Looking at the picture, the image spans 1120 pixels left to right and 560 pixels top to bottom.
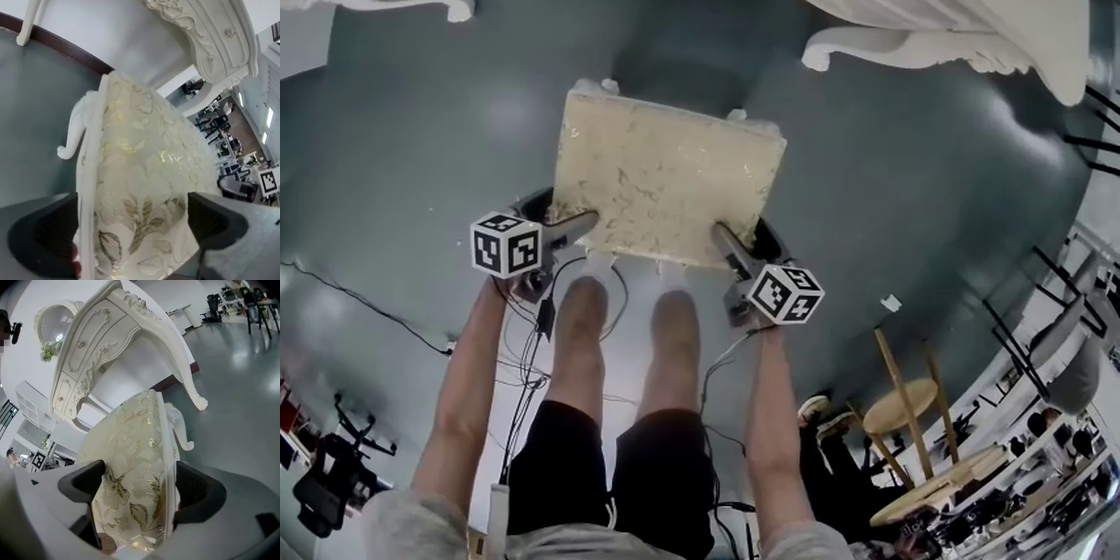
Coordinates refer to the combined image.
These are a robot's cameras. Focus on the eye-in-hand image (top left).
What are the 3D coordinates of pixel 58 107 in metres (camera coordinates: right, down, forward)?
(-0.378, -0.150, 0.455)

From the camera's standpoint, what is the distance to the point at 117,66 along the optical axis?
0.710 meters

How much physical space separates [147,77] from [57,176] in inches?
32.99

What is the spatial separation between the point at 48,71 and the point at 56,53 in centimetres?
20.2

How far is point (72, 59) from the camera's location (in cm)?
60.5

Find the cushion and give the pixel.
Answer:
[137,193]

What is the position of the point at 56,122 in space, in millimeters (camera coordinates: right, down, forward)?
(-357, -72, 428)

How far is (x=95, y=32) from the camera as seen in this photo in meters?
0.494

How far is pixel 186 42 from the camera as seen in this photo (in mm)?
490

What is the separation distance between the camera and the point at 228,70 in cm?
33.3

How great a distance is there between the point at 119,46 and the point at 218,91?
0.622 meters

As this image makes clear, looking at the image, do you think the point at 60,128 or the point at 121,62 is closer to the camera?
the point at 60,128

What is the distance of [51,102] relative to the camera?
0.436m

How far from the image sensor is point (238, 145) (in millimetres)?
2327

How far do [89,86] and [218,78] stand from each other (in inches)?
26.94

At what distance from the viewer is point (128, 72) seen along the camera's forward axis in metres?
0.760

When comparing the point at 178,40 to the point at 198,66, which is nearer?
the point at 198,66

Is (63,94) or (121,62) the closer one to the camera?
(63,94)
